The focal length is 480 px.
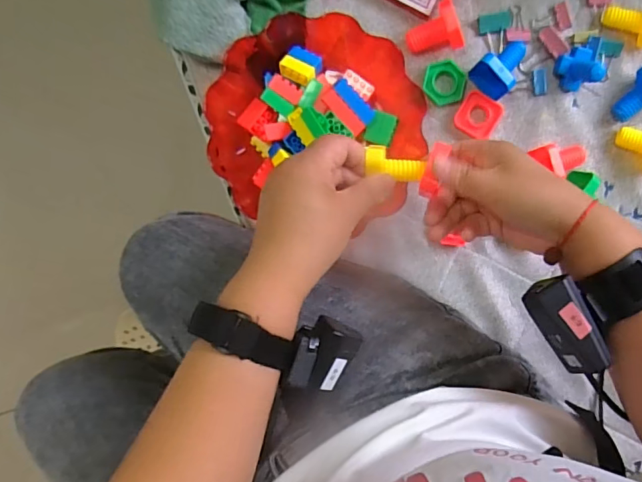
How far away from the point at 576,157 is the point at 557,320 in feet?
0.80

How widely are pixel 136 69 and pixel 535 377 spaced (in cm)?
128.8

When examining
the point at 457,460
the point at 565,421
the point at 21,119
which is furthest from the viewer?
the point at 21,119

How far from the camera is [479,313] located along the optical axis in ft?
1.65

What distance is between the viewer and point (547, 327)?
0.993 ft

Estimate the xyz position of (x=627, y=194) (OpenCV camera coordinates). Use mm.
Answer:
(337, -52, 476)

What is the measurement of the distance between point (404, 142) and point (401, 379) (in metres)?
0.26

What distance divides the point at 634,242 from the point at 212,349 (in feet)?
0.91

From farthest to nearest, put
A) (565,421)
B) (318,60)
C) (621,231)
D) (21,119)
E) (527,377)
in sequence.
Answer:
(21,119)
(318,60)
(527,377)
(565,421)
(621,231)

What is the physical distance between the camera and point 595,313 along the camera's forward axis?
29.2 cm

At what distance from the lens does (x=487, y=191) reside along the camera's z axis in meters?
0.33

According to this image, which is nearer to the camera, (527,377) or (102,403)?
(527,377)

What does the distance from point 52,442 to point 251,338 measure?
323 mm

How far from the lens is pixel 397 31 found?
0.49 metres

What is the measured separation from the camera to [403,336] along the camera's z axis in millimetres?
385

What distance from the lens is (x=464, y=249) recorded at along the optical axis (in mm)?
507

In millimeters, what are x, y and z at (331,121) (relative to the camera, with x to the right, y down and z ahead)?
(14, -114, 471)

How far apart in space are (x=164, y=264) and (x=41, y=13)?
3.304ft

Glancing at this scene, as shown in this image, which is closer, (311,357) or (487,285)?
(311,357)

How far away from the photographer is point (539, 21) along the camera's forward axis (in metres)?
0.47

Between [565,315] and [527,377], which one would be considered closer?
[565,315]

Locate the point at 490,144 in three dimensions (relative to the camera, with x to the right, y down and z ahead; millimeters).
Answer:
(132, -75, 354)

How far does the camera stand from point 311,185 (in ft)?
1.10
